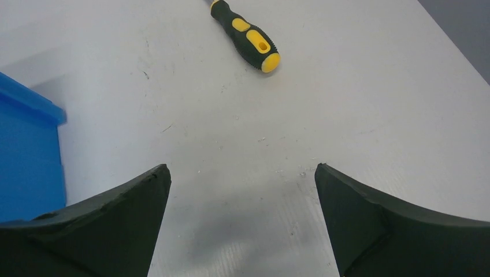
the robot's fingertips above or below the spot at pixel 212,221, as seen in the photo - above
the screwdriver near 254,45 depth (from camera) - 22.2cm
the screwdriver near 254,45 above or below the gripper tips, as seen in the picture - above
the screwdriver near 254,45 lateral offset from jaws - 0.9cm to the right
